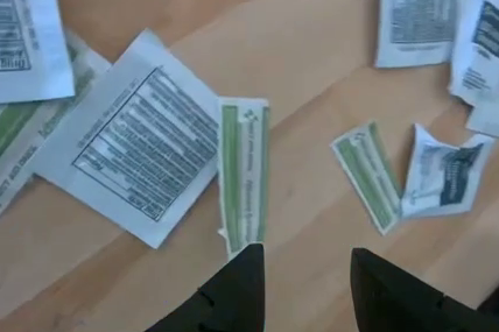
Measured perpendicular to the gripper's pointing axis, is the narrow green strip located at (244, 175) more than 0.05 m away? -> no
In camera-relative terms, what left/right, up/down and forward/back movement carries the narrow green strip located at (244, 175) to the position of the white square packet located at (141, 135)? -> left: 0.032 m, then up: 0.012 m, then back: 0.022 m
